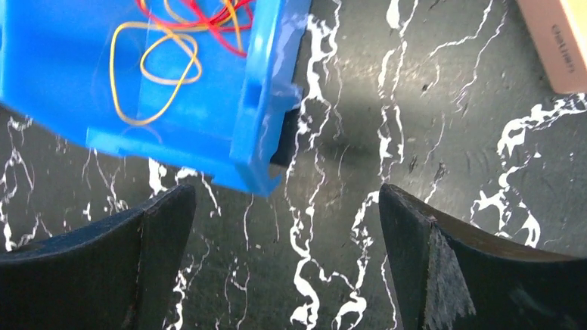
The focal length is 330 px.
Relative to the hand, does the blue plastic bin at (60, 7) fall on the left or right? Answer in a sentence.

The blue plastic bin at (60, 7) lies to the gripper's left.

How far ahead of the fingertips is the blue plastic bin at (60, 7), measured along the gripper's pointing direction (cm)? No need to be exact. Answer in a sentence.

The along-axis distance from the fingertips to the blue plastic bin at (60, 7) works out to 10 centimetres.

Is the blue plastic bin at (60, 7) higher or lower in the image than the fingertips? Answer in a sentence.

In the image, the blue plastic bin at (60, 7) appears higher than the fingertips.

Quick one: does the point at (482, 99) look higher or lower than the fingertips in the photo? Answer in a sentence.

In the photo, the point at (482, 99) appears higher than the fingertips.

